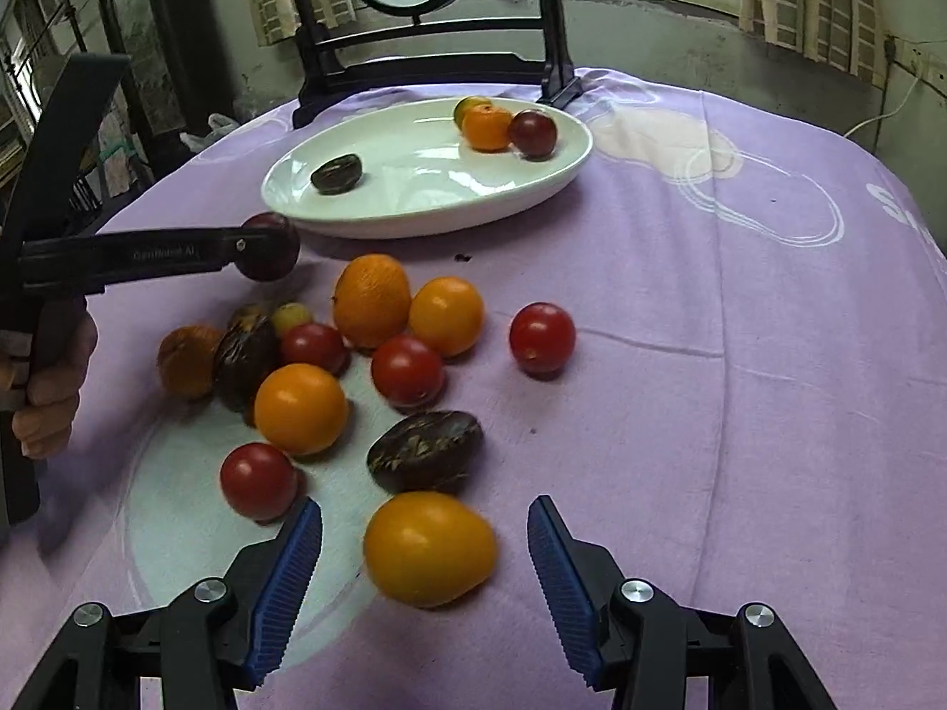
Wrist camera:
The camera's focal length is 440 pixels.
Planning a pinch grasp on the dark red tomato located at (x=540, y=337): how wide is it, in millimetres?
about 28 millimeters
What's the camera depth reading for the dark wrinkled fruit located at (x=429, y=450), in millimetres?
about 140 millimeters
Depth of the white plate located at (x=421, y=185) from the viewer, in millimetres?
about 307 millimeters
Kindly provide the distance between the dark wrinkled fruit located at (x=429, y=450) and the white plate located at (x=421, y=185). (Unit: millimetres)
about 242 millimeters
